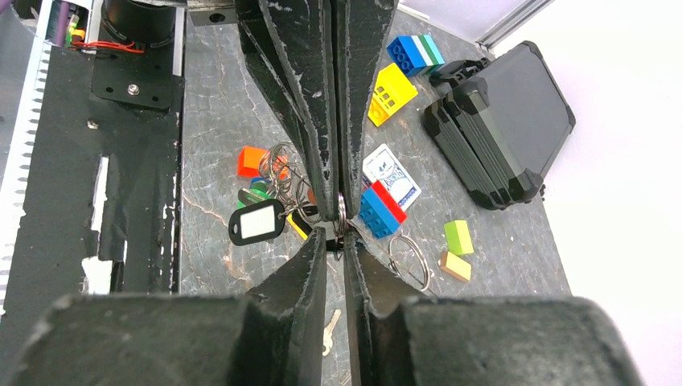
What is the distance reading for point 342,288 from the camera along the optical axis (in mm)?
408

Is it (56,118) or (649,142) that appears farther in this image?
(649,142)

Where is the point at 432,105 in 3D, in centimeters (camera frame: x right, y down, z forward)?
(15.0, -14.3, 56.0)

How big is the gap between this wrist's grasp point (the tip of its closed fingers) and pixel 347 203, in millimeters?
22

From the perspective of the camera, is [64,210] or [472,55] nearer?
[64,210]

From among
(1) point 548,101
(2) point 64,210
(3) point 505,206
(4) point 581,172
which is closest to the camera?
(2) point 64,210

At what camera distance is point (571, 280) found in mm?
682

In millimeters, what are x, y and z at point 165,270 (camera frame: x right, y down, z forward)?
(-160, 70, 318)

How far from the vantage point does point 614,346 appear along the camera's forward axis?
0.102 feet

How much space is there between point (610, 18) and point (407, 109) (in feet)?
1.551

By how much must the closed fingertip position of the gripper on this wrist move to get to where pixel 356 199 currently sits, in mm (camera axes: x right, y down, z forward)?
(8, -15, -17)

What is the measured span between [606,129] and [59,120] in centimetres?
85.4

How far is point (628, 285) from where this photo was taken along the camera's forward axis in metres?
0.620

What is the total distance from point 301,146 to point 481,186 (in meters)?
0.492

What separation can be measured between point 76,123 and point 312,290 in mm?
343

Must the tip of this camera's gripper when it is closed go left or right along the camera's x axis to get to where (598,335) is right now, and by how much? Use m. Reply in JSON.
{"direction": "right", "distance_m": 0.026}

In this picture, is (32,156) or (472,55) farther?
(472,55)

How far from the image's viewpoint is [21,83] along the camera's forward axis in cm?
30.6

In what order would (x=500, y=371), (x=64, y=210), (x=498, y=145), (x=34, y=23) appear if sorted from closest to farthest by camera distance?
1. (x=500, y=371)
2. (x=64, y=210)
3. (x=34, y=23)
4. (x=498, y=145)

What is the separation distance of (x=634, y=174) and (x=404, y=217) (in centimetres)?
49.1

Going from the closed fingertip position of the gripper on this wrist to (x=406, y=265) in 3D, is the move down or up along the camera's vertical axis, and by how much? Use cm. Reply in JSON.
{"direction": "down", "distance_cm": 8.0}

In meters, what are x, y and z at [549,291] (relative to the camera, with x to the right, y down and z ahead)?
(0.384, 0.178, 0.629)

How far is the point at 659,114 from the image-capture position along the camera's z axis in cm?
60.5

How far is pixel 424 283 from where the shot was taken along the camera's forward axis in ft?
1.555

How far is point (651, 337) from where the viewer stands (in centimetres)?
58.9

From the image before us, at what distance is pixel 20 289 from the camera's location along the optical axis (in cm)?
26.1

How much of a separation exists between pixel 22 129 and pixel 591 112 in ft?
2.895
